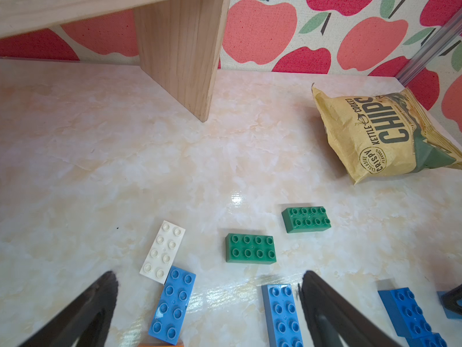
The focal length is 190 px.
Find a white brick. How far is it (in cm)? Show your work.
Pixel: (163, 252)
Edge pixels: (151, 246), (175, 257)
Span in pixels = √((175 − 151)² + (257 − 246)²) = 26 px
Real span ≈ 3.2 cm
Depth = focal length × real span ÷ span in pixels = 190 × 3.2 ÷ 26 = 23.4 cm
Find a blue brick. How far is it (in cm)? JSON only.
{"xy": [172, 304], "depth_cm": 21.2}
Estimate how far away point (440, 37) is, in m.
0.540
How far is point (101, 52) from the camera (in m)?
0.446
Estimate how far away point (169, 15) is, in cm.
29.9
